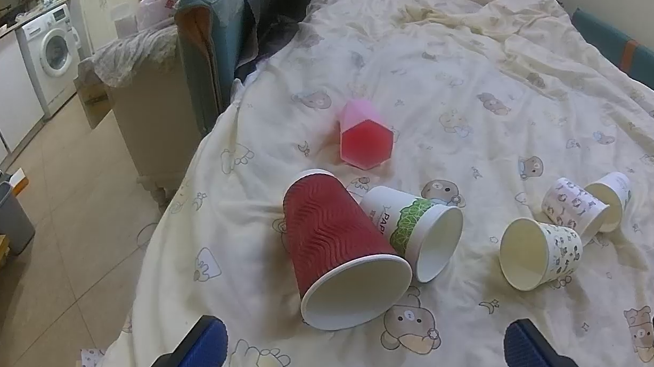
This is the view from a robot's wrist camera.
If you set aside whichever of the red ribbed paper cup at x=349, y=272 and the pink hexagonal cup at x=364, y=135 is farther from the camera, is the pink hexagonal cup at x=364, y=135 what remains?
no

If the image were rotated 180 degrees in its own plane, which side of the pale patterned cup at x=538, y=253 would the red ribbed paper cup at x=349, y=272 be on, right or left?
right

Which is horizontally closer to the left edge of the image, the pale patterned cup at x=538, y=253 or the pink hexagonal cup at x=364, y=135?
the pink hexagonal cup

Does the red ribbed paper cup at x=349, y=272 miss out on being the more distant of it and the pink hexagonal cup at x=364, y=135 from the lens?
yes

